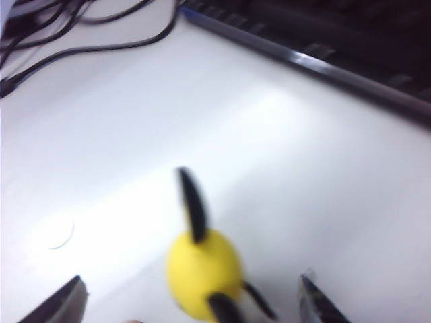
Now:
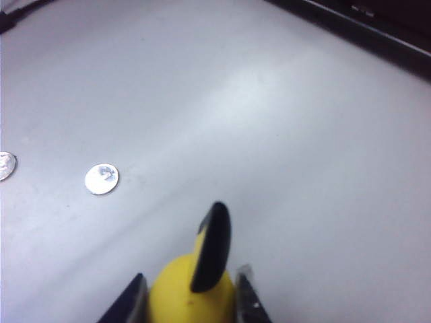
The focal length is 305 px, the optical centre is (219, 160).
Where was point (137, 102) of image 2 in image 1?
[102, 155]
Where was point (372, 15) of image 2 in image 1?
[334, 51]
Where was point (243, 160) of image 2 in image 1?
hidden
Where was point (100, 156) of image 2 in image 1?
[61, 210]
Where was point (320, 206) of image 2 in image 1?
[263, 263]
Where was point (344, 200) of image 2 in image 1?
[289, 256]
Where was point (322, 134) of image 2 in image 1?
[274, 181]
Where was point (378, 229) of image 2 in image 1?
hidden
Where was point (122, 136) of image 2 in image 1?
[84, 189]
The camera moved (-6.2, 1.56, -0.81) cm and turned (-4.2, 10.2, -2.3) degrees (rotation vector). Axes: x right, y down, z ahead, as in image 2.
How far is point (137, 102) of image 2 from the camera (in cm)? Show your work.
In image 1: (102, 155)
Lens distortion: small
Corrected for the turn = (102, 155) rotated by (4.2, -10.2, 2.3) degrees = (34, 125)
Parallax in x = 34 − 137 = -103 px
Pixels from centre = 34 − 219 = -185 px
Depth = (focal length × move right − pixels from centre × move ahead) ÷ parallax = (305 × (-6.2) − (-185) × (-0.81)) ÷ (-103) = (-1891 − 149.85) ÷ (-103) = -2040.85 ÷ (-103) = 19.8 cm
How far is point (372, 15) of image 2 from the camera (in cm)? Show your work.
In image 1: (334, 51)
Lens distortion: small
Corrected for the turn = (334, 51) rotated by (4.2, -10.2, 2.3) degrees = (282, 35)
Parallax in x = 282 − 372 = -90 px
Pixels from centre = 282 − 219 = 63 px
Depth = (focal length × move right − pixels from centre × move ahead) ÷ parallax = (305 × (-6.2) − 63 × (-0.81)) ÷ (-90) = (-1891 − (-51.03)) ÷ (-90) = -1839.97 ÷ (-90) = 20.4 cm
